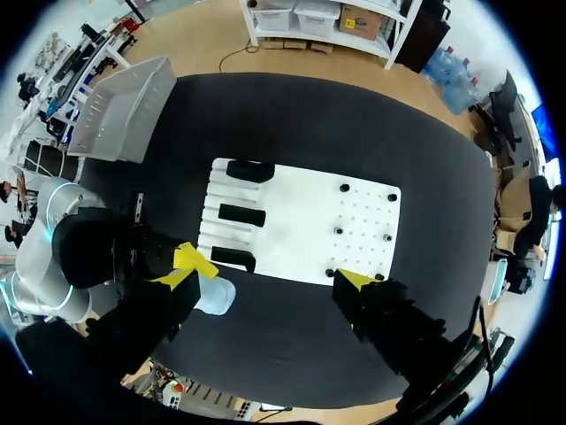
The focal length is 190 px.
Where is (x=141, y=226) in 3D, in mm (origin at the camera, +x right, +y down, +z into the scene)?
(-124, 19, 145)

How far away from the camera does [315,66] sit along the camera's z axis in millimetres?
1092

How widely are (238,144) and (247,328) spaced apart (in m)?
0.296

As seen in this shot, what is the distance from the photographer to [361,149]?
261 millimetres

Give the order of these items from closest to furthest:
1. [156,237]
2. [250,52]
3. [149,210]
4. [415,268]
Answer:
1. [156,237]
2. [415,268]
3. [149,210]
4. [250,52]

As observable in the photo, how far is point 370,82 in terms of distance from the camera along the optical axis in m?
1.031

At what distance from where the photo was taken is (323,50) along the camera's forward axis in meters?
1.062

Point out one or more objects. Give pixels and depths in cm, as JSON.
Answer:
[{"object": "case", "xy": [216, 297], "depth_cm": 12.2}]

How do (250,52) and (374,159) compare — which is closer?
(374,159)

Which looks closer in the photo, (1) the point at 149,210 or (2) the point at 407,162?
(2) the point at 407,162

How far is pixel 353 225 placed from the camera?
9.72 inches

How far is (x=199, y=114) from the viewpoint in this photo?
0.981ft

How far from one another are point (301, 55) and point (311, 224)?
1.508 m

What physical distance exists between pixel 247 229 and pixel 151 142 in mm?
269

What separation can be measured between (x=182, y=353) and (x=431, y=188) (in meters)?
0.573

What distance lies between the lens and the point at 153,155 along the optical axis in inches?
11.93

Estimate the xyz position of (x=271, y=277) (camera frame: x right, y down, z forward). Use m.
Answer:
(0.000, 0.103, 0.258)

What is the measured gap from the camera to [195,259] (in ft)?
0.451
